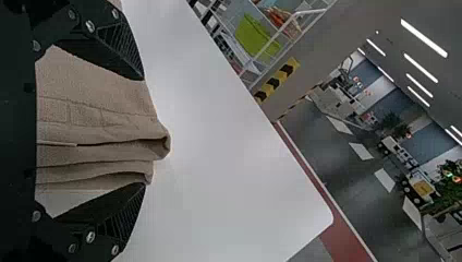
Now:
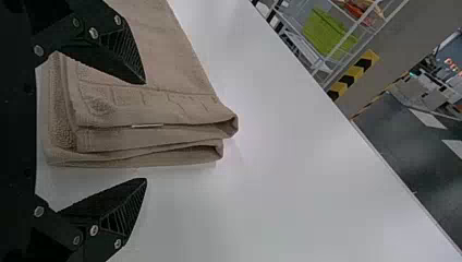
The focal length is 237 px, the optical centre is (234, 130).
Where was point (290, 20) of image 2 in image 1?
[225, 22]
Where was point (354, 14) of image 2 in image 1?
[277, 24]
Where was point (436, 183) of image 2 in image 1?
[341, 177]
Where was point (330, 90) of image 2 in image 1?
[259, 91]
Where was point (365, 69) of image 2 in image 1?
[288, 74]
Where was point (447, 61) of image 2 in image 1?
[355, 79]
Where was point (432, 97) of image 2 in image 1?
[343, 108]
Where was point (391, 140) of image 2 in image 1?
[310, 140]
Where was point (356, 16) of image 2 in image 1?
[279, 26]
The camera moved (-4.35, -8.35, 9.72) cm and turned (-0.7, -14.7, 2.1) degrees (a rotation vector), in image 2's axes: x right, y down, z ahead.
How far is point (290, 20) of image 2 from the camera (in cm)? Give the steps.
Same point in image 1: (225, 22)
Lens distortion: small
Without the rotation = (225, 22) rotated by (0.7, 14.7, -2.1) degrees = (283, 15)
Parallax in x = 283 - 290 = -7 px, too small to triangulate
Depth ≈ 202.9 cm
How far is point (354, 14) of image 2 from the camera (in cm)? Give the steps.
Same point in image 1: (277, 24)
Lens distortion: small
Without the rotation = (277, 24) rotated by (0.7, 14.7, -2.1) degrees = (340, 9)
Parallax in x = 340 - 354 = -14 px
Pixels from centre = 340 - 234 = 106 px
Depth = (focal length * move right - pixels from centre * move ahead) / parallax = (237 * (-4.35) - 106 * 9.72) / (-14) = (-1030.95 - 1030.32) / (-14) = -2061.27 / (-14) = 147.2 cm
